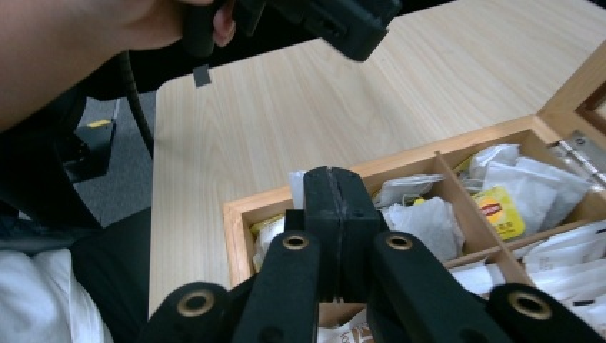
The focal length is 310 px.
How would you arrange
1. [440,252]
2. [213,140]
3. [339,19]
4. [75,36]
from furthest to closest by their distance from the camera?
[213,140]
[75,36]
[440,252]
[339,19]

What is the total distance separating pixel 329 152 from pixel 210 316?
10.80 inches

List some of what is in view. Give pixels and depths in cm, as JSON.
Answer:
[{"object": "tea sachets", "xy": [422, 217], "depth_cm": 18.4}]

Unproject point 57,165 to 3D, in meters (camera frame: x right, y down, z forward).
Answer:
(-0.296, -0.007, 0.374)

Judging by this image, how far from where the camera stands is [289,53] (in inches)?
17.21

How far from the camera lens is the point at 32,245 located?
319 mm

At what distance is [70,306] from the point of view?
276 millimetres

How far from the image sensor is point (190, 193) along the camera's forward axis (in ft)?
1.02

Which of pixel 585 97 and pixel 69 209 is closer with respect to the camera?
pixel 585 97

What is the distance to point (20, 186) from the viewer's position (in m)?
0.35

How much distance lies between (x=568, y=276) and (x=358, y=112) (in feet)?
0.77

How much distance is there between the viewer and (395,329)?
6.6 centimetres

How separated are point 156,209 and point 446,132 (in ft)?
0.99

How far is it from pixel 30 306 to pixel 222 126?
0.24 meters

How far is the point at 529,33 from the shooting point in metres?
0.39

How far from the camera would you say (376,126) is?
33.1 cm

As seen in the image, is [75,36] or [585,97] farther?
[75,36]

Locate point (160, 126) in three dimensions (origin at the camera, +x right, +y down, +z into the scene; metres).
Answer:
(-0.174, -0.055, 0.382)
